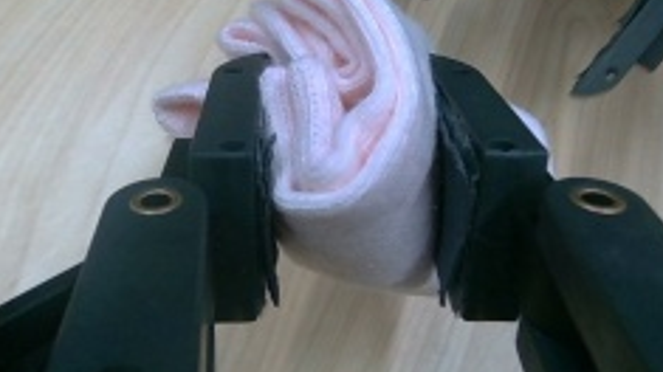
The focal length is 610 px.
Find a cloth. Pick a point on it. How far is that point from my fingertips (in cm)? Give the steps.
Where the fingertips would meet: pixel (354, 150), depth ≈ 11.2 cm
Cloth: pixel (345, 77), depth ≈ 9.8 cm
Ahead = object depth - fingertip depth = 9.8 - 11.2 = -1.4 cm
Right of the fingertips ≈ -0.3 cm
Down from the fingertips ≈ -1.3 cm
Distance = sqrt(ahead^2 + right^2 + down^2) = sqrt((-1.4)^2 + (-0.3)^2 + (-1.3)^2) = 1.9 cm
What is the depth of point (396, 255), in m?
0.093
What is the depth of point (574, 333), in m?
0.071
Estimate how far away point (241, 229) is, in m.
0.080
